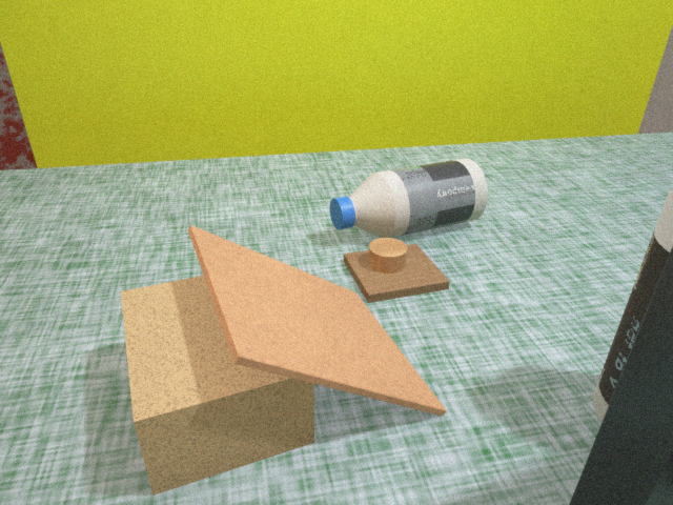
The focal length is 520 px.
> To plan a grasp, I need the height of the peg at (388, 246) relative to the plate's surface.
17 millimetres
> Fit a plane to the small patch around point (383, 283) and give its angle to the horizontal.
0°
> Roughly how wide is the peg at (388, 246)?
33 millimetres
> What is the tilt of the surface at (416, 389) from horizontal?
35°
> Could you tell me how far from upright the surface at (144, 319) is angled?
90°
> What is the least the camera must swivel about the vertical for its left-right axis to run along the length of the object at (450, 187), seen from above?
24°
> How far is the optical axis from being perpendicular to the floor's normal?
31°
